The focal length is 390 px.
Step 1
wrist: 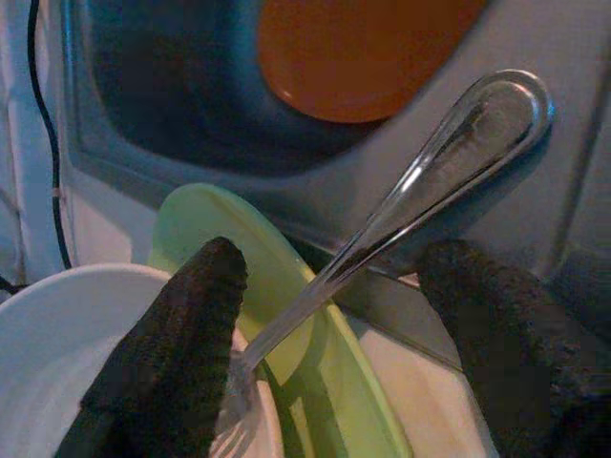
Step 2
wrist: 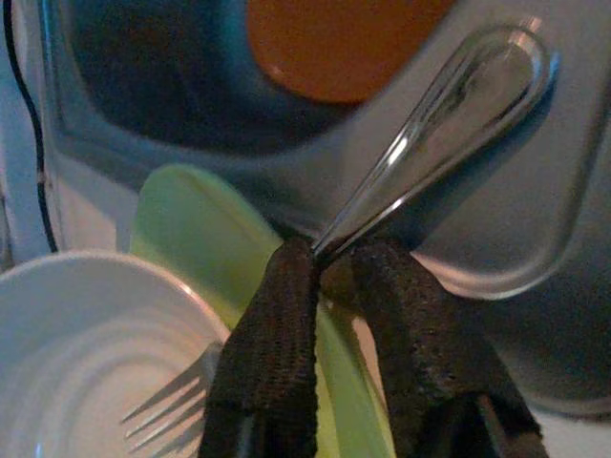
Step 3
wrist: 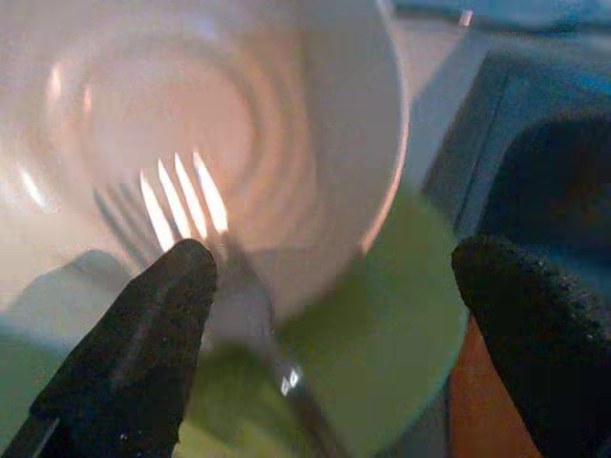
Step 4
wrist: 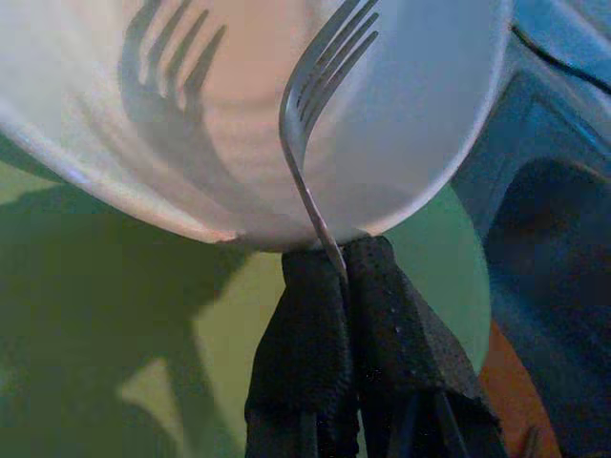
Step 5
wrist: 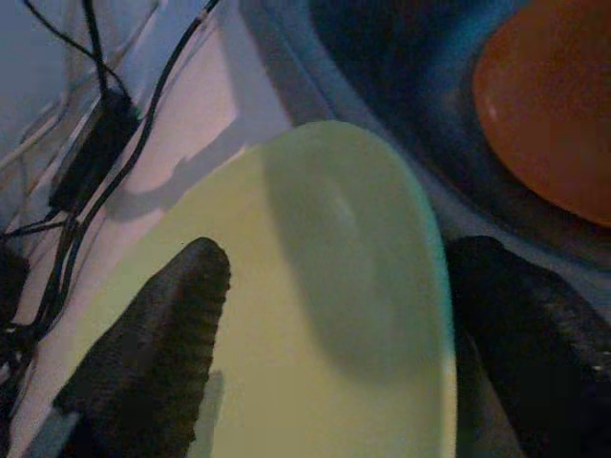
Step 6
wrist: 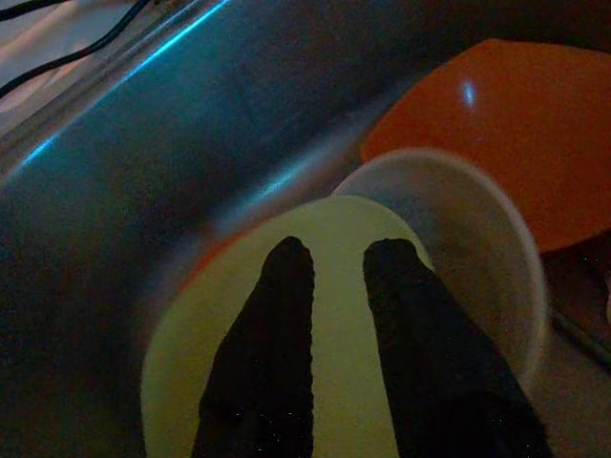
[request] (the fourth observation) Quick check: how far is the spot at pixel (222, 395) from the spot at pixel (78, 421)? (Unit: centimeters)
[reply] 3.5
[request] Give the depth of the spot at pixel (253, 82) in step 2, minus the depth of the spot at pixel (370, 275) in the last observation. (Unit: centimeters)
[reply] 26.0
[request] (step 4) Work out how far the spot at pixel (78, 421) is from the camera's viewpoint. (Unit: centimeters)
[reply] 9.4
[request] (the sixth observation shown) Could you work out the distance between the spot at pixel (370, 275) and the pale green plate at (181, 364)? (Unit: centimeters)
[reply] 16.6
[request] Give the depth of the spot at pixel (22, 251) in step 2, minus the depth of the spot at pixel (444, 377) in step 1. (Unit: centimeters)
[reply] 29.0
